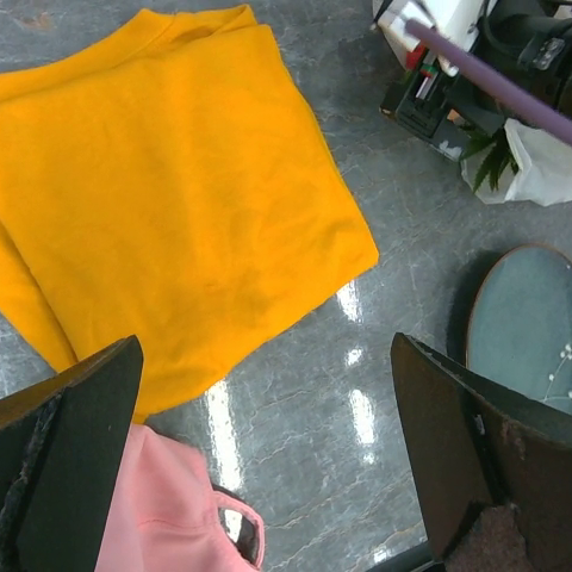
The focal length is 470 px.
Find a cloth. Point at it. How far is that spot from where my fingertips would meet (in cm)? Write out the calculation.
Where the fingertips would meet: pixel (264, 346), depth ≈ 14.9 cm
Cloth: pixel (143, 191), depth ≈ 30.6 cm
Ahead = object depth - fingertip depth = 30.6 - 14.9 = 15.7 cm
Right of the fingertips ≈ -8.1 cm
Down from the fingertips ≈ -8.2 cm
Straight-line distance = √(ahead² + right² + down²) = √(15.7² + (-8.1)² + (-8.2)²) = 19.5 cm
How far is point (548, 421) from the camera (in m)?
0.084
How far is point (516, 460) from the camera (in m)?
0.074
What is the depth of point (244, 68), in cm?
34.0
